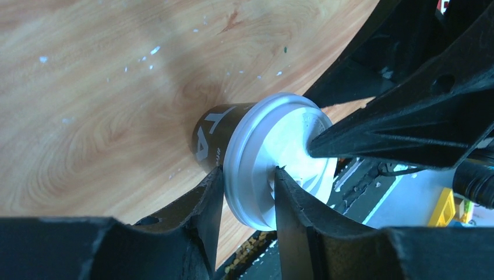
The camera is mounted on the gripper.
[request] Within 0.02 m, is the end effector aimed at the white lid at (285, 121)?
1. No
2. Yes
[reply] 1.
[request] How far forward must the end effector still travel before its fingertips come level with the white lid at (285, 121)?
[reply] 1.7 cm.
